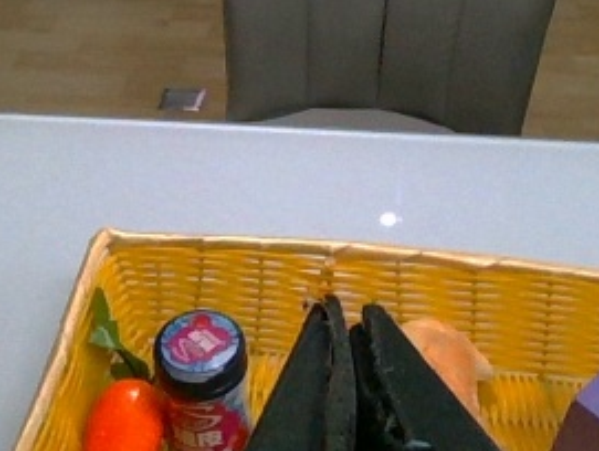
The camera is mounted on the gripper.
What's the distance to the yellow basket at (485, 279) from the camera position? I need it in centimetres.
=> 53.3
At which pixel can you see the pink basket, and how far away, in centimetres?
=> no pink basket in view
